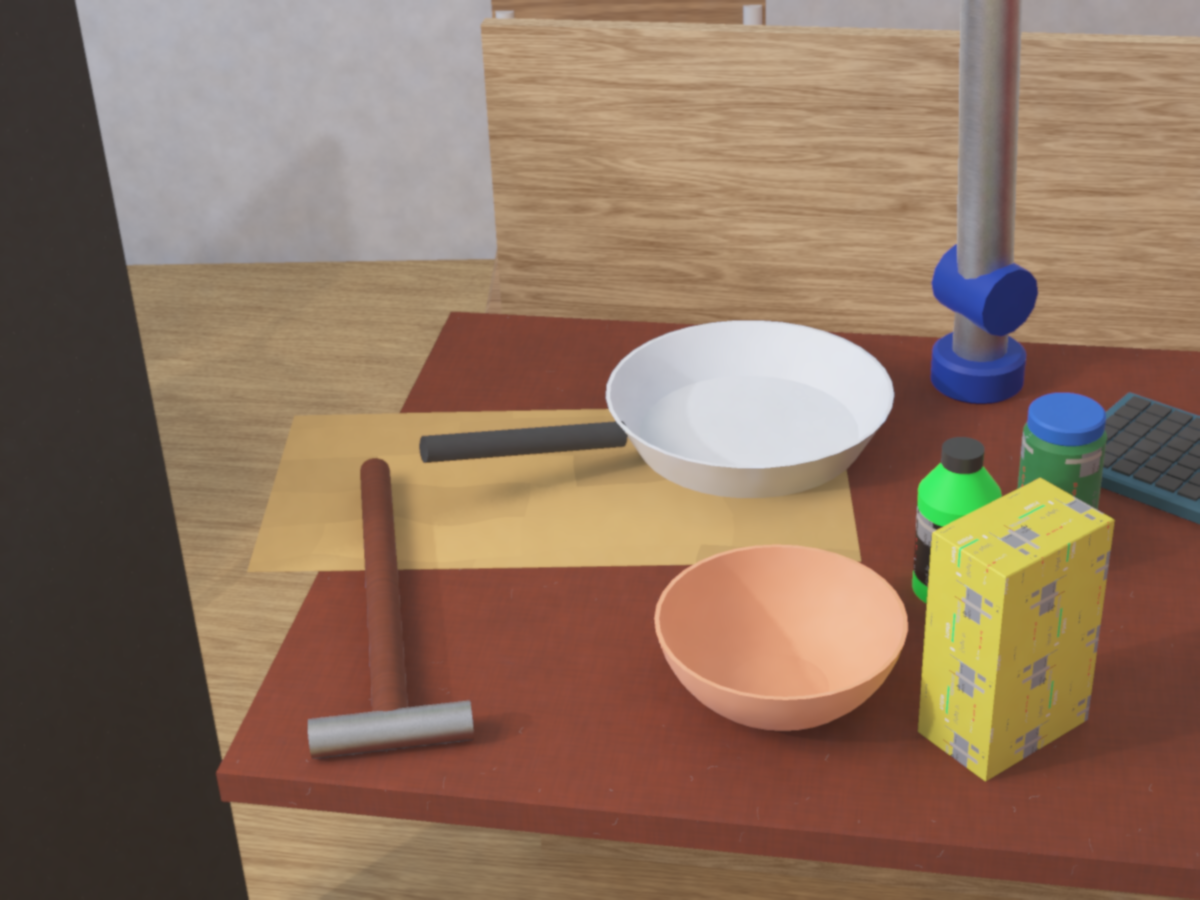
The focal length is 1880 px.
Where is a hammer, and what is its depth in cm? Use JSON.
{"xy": [386, 651], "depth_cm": 132.8}
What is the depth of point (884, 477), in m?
1.54
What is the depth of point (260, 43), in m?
3.75
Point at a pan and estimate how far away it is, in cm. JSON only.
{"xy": [721, 410], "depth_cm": 162.6}
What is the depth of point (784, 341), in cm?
166.6
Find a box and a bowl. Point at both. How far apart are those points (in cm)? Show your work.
Box: pixel (1013, 626), depth ≈ 117.0 cm
Bowl: pixel (780, 634), depth ≈ 135.3 cm
Difference across the image ≈ 13.0 cm
Depth difference = 135.3 - 117.0 = 18.3 cm
Total distance = √(difference across the image² + depth difference²) = √(13.0² + 18.3²) = 22.4 cm
